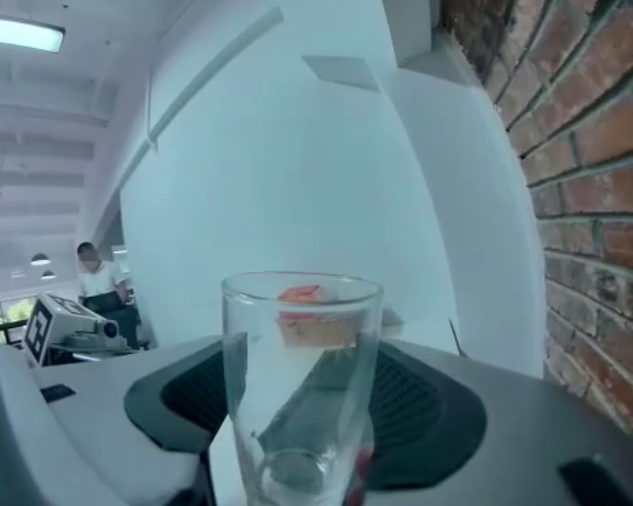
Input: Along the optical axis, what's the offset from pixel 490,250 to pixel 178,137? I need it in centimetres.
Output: approx. 60.3cm
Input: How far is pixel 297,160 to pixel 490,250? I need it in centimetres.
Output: approx. 60.5cm
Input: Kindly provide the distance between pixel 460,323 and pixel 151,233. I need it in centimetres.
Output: approx. 173.6cm
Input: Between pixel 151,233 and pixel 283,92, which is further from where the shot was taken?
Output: pixel 151,233
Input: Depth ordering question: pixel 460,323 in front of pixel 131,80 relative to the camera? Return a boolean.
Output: true
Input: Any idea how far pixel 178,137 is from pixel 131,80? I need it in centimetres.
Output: approx. 149.1cm
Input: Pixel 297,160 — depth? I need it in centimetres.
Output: approx. 66.0cm
